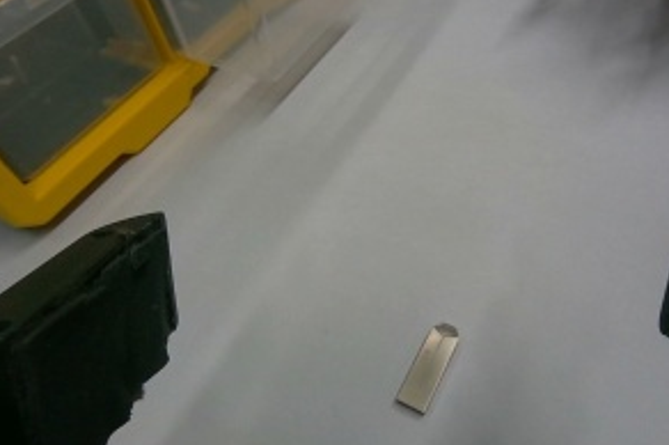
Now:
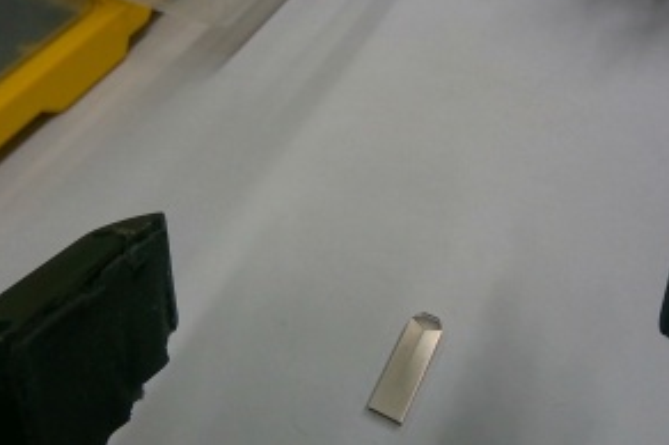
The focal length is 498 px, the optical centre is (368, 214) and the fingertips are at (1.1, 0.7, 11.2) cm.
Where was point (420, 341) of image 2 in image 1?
[441, 346]
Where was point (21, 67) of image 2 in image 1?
[108, 117]
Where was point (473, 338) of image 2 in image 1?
[485, 344]
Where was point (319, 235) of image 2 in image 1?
[353, 257]
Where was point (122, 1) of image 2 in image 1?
[187, 59]
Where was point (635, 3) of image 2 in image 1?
[635, 51]
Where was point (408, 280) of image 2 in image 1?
[430, 295]
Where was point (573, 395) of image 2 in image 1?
[573, 393]
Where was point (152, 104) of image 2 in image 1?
[212, 146]
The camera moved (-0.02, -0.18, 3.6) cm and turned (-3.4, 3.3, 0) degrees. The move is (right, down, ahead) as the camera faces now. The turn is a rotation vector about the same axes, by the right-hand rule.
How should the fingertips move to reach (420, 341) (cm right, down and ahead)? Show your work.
In image 1: (441, 346)
Lens distortion: small
Without the rotation = (441, 346) rotated by (3.4, -3.3, 0) degrees = (411, 314)
Parallax in y = 314 − 341 = -27 px
Pixels from centre = 314 − 214 = 100 px
Depth = (focal length × move down − pixels from centre × move ahead) ÷ parallax = (498 × (-0.18) − 100 × 3.6) ÷ (-27) = (-89.64 − 360) ÷ (-27) = -449.64 ÷ (-27) = 16.7 cm
Right of the camera = (x − centre x) × depth ÷ focal length = (420 − 368) × 16.7 ÷ 498 = 1.7 cm
Down from the camera = (y − centre y) × depth ÷ focal length = (341 − 214) × 16.7 ÷ 498 = 4.3 cm
From the fingertips = (right, down, depth) − fingertips = (1.7, 4.3, 16.7) − (1.1, 0.7, 11.2) = (0.6, 3.6, 5.5) cm
Between the fingers? no
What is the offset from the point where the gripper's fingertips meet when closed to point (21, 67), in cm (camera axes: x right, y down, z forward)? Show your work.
In image 1: (108, 117)
Lens distortion: small
Without the rotation = (108, 117) rotated by (3.4, -3.3, 0) degrees = (66, 82)
Parallax in x = 66 − 21 = 45 px
Pixels from centre = 66 − 368 = -302 px
Depth = (focal length × move right − pixels from centre × move ahead) ÷ parallax = (498 × (-0.02) − (-302) × 3.6) ÷ 45 = (-9.96 − (-1087.2)) ÷ 45 = 1077.24 ÷ 45 = 23.9 cm
Right of the camera ≈ -16.8 cm
Down from the camera ≈ -7.2 cm
From the fingertips = (right, down, depth) − fingertips = (-16.8, -7.2, 23.9) − (1.1, 0.7, 11.2) = (-17.9, -7.9, 12.7) cm
Between the fingers? no
